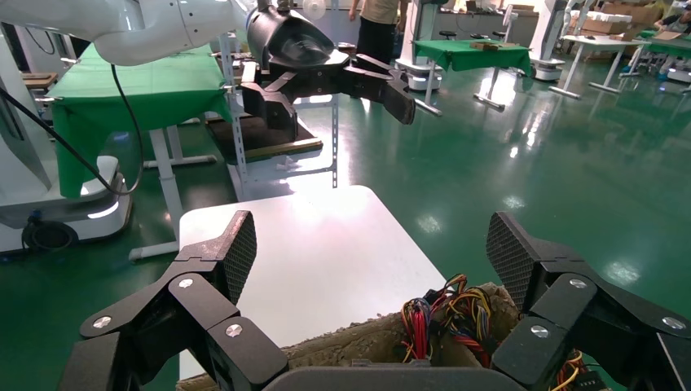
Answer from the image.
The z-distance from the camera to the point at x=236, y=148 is 1621mm.
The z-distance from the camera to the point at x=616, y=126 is 3308mm.
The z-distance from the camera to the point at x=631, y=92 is 4228mm.
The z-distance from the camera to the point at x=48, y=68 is 2823mm.
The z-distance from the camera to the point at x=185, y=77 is 1448mm.
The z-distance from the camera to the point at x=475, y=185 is 2390mm.
